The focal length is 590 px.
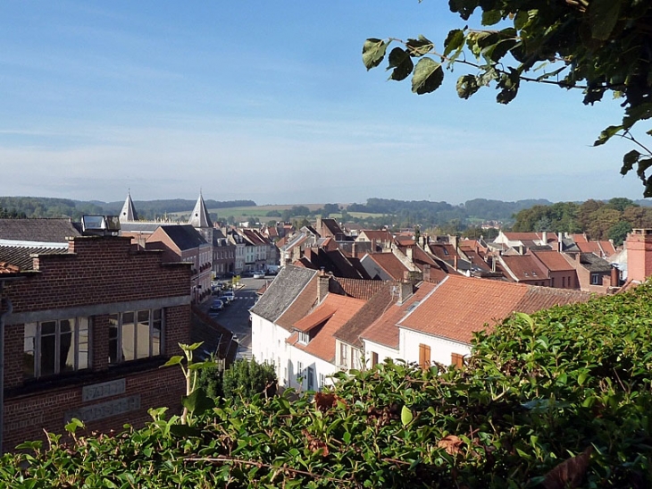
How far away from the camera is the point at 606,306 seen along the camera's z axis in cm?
702

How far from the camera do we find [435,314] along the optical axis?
2066 centimetres

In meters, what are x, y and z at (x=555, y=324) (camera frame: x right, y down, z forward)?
(2.07, 0.72, 5.29)

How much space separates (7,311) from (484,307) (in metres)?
14.1

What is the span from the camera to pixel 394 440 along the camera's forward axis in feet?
9.18

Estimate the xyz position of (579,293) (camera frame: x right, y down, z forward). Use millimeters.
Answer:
(8386, 1627, 19422)

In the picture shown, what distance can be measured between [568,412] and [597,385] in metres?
0.99

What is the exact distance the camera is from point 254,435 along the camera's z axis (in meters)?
2.83

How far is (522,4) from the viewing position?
7.61 feet

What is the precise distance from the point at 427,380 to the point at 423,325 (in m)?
17.1

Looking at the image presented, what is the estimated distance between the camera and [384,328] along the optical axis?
2355cm

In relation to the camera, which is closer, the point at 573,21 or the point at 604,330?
the point at 573,21

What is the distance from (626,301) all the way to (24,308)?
36.3 feet

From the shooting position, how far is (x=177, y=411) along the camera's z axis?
1502cm

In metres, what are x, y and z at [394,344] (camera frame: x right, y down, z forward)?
(2.58, 3.77, 22.11)

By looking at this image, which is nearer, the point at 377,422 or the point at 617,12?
the point at 617,12

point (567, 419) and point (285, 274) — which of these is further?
point (285, 274)

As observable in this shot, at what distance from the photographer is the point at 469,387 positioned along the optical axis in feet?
10.9

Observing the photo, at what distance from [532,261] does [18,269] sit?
182ft

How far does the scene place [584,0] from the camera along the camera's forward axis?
230 centimetres

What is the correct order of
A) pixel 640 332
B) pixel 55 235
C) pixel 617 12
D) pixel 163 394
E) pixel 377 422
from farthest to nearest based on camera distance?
pixel 55 235 > pixel 163 394 > pixel 640 332 > pixel 377 422 > pixel 617 12

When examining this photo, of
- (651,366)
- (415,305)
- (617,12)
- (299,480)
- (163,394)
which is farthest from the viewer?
(415,305)

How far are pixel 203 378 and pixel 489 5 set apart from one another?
702 inches
